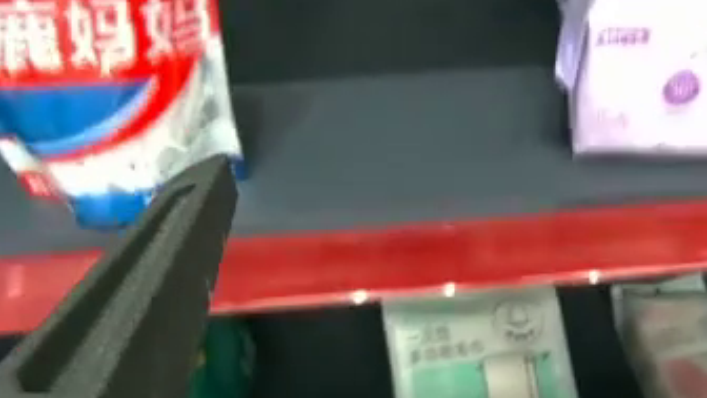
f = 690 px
The real-world distance between pixel (705, 365) and the blue-and-red pouch seen at (55, 26) is approximately 24.7 in.
The depth at pixel (445, 274) is 13.9 in.
The range from the camera to the blue-and-red pouch seen at (55, 26) is 12.9 in.
From where the picture was taken, pixel (647, 247) is about 13.5 in away.
Of pixel (154, 11) and pixel (470, 55), the one nearer the lens is pixel (154, 11).
